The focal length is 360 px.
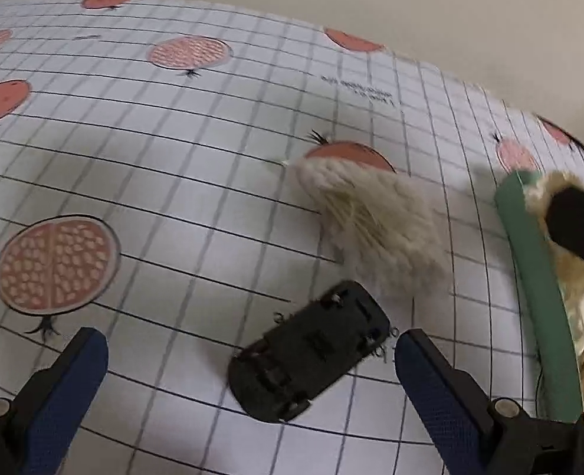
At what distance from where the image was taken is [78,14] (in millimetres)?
298

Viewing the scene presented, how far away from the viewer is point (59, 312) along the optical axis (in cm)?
14.5

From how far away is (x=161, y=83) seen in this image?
0.814 ft

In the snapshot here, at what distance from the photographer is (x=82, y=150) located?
0.20 metres

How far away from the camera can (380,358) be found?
17.1 centimetres

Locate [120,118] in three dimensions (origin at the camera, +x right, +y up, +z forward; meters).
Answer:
(-0.116, 0.082, 0.220)

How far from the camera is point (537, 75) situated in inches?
14.84

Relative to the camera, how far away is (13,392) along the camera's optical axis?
11.8 cm

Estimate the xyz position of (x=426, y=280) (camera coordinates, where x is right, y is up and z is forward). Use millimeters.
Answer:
(70, -22, 177)

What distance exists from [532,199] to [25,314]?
0.992ft

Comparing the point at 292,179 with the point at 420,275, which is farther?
the point at 292,179

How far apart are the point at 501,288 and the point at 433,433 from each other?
0.16m

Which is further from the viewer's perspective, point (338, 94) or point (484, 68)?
point (484, 68)

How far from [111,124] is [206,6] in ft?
0.71

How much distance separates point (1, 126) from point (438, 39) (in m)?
0.47

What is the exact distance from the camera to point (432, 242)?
0.18 m

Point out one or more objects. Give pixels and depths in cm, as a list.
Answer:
- black toy car (310, 351): 14.0 cm
- green-rimmed tray (540, 292): 19.9 cm

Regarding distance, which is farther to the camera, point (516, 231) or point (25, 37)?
point (25, 37)
